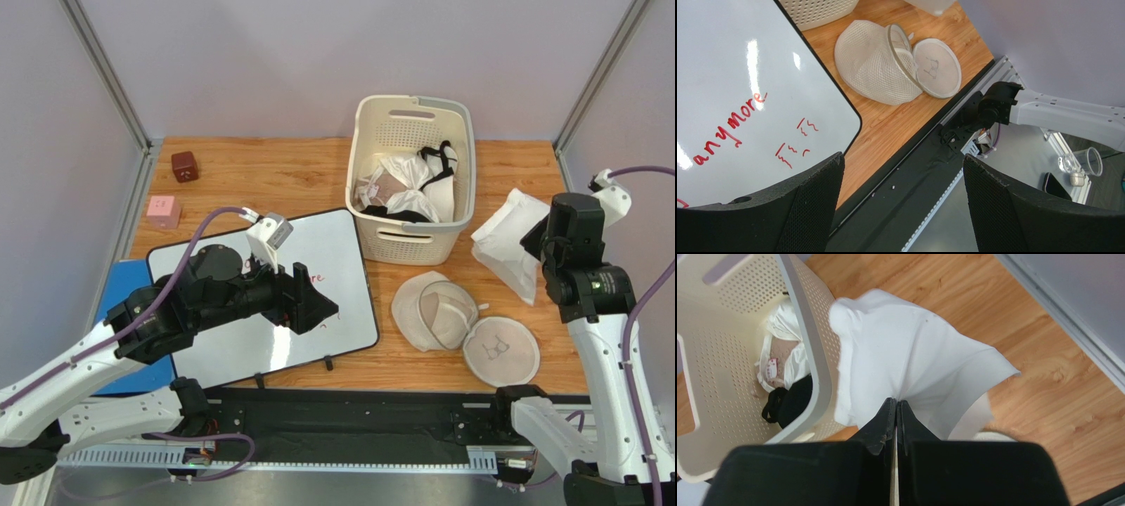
**How much space is there between your fingertips and the laundry bag seen at column 871, row 63? [mm] Tell me briefly.**
The laundry bag seen at column 871, row 63 is 287mm away.

